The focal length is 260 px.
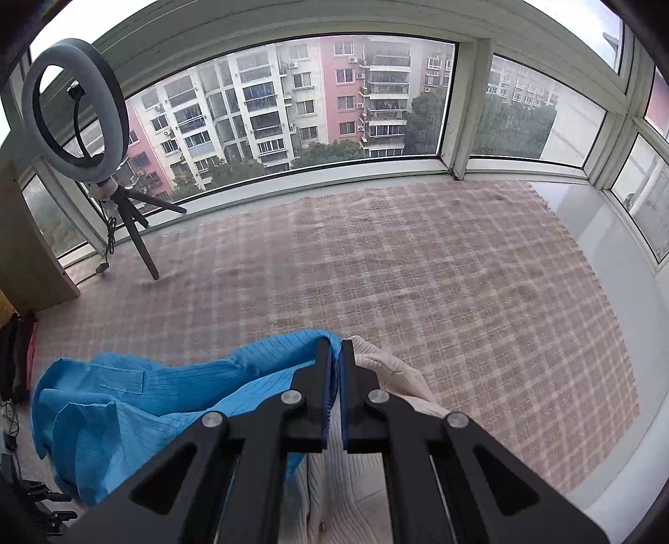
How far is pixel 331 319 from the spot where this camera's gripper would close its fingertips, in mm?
226

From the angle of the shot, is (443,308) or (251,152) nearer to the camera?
(443,308)

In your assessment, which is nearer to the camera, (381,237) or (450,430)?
(450,430)

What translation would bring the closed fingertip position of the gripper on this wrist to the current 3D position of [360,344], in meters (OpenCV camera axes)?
(0.028, 0.040, 0.169)

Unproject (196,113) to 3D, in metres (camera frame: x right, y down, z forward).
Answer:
(-0.258, -0.307, 0.352)

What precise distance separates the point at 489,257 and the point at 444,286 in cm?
11.7

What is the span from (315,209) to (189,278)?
26.7 centimetres

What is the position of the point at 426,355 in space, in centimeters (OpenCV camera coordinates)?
(12.1, 10.2, 31.8)

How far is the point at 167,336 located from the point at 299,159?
0.42m

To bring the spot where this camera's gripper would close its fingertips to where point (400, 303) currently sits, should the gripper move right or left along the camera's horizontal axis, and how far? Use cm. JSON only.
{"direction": "right", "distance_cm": 9.1}

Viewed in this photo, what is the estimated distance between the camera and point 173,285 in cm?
40.2

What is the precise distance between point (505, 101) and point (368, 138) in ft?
1.19

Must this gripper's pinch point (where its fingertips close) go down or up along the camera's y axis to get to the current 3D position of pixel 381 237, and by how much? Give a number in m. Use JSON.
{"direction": "up", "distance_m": 0.106}

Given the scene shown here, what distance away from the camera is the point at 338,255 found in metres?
0.41

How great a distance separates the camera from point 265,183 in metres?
0.51

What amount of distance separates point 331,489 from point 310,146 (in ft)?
1.79

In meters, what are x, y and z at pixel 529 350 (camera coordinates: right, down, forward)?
(0.297, 0.109, 0.303)

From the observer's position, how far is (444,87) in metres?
0.39

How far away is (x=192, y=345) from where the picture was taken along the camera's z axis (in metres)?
0.34

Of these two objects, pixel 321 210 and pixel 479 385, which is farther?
pixel 321 210

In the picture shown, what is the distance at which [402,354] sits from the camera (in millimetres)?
322

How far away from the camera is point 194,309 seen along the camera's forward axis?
0.37m

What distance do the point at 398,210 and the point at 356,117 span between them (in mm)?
208

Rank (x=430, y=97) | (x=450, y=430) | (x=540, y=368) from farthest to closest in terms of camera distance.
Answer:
1. (x=430, y=97)
2. (x=540, y=368)
3. (x=450, y=430)

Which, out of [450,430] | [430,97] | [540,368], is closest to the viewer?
[450,430]

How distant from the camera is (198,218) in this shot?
1.613ft

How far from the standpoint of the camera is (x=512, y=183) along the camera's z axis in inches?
20.23
